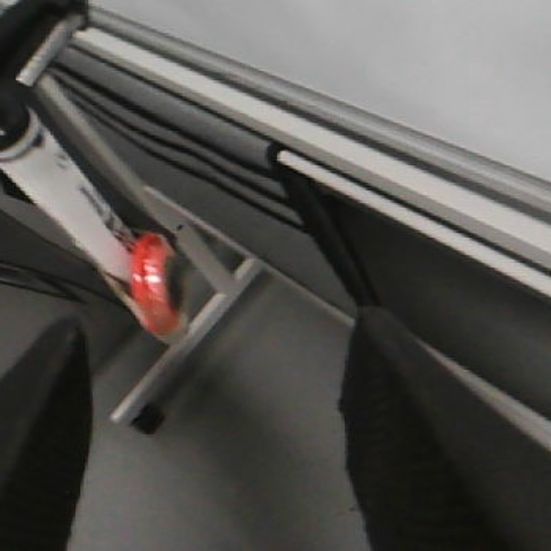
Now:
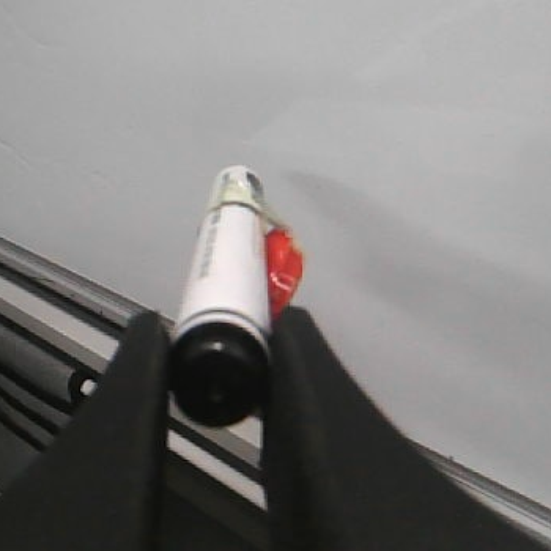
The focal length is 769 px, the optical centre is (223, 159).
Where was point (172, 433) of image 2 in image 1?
on the gripper
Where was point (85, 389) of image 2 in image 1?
[281, 158]
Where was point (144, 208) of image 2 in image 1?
[311, 9]
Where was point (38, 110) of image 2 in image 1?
out of view
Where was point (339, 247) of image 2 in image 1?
[513, 36]
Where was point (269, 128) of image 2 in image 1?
out of view
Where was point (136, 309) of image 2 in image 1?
[317, 95]
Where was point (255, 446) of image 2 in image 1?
[446, 203]
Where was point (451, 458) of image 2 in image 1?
out of view
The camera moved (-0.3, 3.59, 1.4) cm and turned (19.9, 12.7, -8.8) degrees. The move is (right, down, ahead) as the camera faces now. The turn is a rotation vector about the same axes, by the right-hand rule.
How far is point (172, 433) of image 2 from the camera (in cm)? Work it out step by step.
Match in image 1: it moves with the camera, so can't triangulate
Depth by eye ≈ 9.5 cm
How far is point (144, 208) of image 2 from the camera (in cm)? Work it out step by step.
Match in image 1: (311, 9)
Lens distortion: small
Corrected for the turn = (311, 9) rotated by (-19.9, -12.7, 8.8) degrees = (140, 281)
Disparity in y = 281 - 208 = 73 px
Pixels from centre = 281 - 159 = 122 px
Depth = (focal length × move down - pixels from centre × move ahead) / disparity = (769 × 3.59 - 122 × 1.4) / 73 = (2760.71 - 170.8) / 73 = 2589.91 / 73 = 35.5 cm
